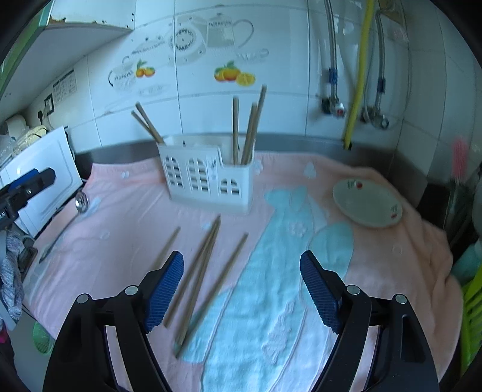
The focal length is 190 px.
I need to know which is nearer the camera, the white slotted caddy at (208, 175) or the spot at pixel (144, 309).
spot at pixel (144, 309)
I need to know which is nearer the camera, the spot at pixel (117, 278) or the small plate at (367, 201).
spot at pixel (117, 278)
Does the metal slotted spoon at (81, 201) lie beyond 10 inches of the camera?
Yep.
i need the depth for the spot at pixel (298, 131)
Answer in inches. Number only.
17.4
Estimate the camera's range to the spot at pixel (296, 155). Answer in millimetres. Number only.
450
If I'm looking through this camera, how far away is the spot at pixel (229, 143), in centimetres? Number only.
35.1
